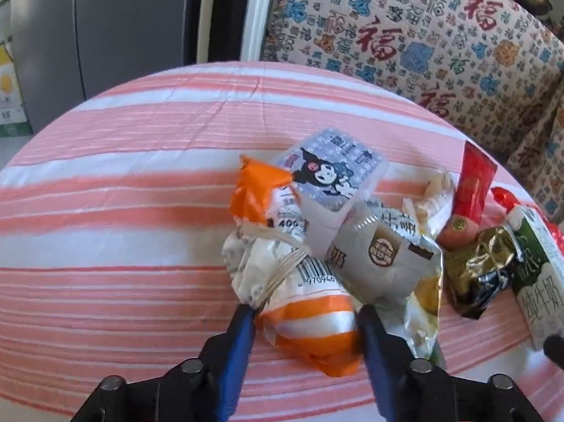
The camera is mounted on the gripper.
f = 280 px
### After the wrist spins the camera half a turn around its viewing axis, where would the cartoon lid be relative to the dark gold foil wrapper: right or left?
right

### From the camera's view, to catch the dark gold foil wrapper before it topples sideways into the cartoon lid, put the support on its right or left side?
left

